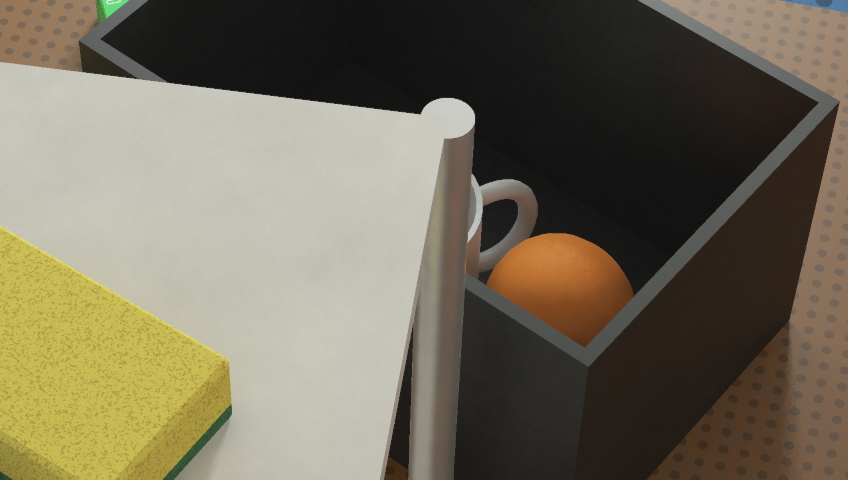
Input: Please report the distance between the lens and the surface at [777, 278]. Answer in centimeters. Leave out the unit.
Output: 122.8
Input: Of the surface at [418, 303] and the surface at [682, 437], which one is farther from the camera?
Output: surface at [682, 437]
Input: Which is further into the scene, the surface at [749, 222] or the surface at [280, 217]?
Output: surface at [749, 222]
Input: camera to the surface at [561, 283] distance pls
Answer in centimeters. Leave out the unit.
Output: 117.9
Input: How far is the surface at [531, 125] from where the picture was taken, in centimeters? Leave out the unit.
Output: 131.8
